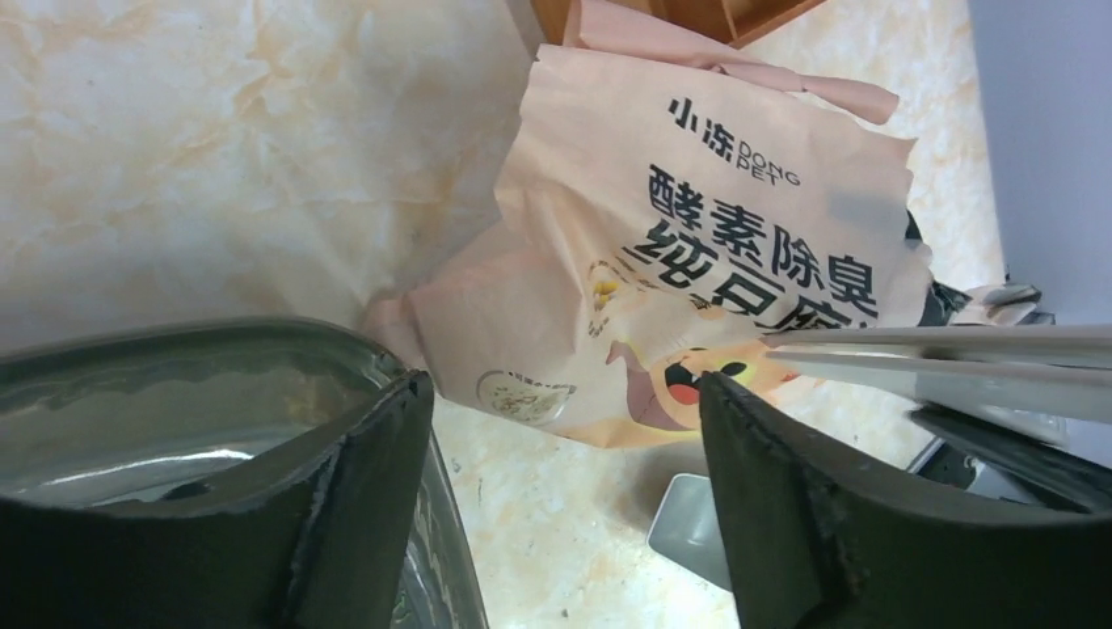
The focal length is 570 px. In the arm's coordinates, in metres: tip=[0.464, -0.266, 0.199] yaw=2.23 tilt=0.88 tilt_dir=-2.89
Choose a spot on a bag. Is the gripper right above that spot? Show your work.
Bag: at (700, 229)
Spot straight below the gripper: (448, 336)
Error right in the image ≈ 0.062 m
Error up in the image ≈ 0.044 m
Image right, in the arm's axes = (cos(yaw), sin(yaw)) = (cos(2.23), sin(2.23)) = (-0.612, 0.790)
Image up, in the arm's axes = (-sin(yaw), cos(yaw)) = (-0.790, -0.612)
Move = error right * image right + error up * image up = 0.062 * (-0.612, 0.790) + 0.044 * (-0.790, -0.612) = (-0.073, 0.022) m
New position = tip + move = (0.464, -0.266) + (-0.073, 0.022) = (0.391, -0.244) m
Length of the move = sqrt((-0.073)^2 + 0.022^2) = 0.076 m
Lined up (within 0.02 m)? 0.076 >= 0.02, so no
